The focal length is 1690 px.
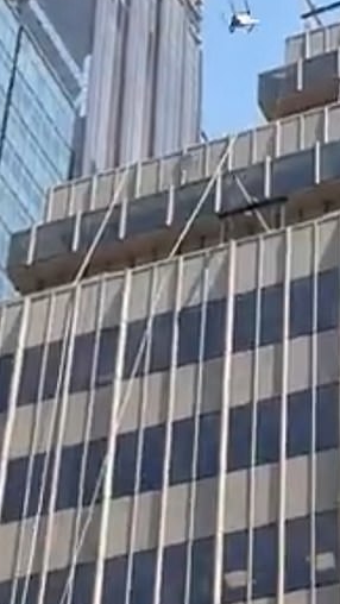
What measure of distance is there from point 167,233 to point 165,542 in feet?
48.9

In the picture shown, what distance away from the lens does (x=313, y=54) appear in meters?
64.6

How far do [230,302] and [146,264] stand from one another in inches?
243

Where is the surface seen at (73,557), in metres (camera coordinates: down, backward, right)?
(6.59, -43.61, -2.51)

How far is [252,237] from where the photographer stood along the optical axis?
50.3 m

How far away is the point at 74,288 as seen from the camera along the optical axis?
50956mm

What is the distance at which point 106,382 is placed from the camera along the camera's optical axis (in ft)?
156

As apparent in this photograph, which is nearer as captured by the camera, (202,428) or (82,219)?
(202,428)

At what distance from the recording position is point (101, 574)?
42.8 meters

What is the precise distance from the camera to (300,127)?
56664 millimetres

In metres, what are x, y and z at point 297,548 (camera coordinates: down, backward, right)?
(5.95, -40.55, 3.08)

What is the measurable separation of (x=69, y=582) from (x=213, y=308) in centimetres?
926

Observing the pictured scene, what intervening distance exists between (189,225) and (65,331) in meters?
6.89

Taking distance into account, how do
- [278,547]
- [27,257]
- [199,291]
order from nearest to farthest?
[278,547], [199,291], [27,257]

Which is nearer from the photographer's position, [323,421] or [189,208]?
[323,421]

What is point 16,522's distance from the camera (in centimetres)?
4535

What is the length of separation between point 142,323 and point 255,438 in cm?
648

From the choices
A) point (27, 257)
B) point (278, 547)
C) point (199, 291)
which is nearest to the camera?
point (278, 547)

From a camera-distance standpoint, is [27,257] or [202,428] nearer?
[202,428]

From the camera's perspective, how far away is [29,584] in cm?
4358

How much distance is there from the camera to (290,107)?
63.2 m

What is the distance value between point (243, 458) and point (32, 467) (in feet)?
21.2

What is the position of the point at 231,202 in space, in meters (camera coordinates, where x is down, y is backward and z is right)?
(-3.19, -54.64, 1.97)
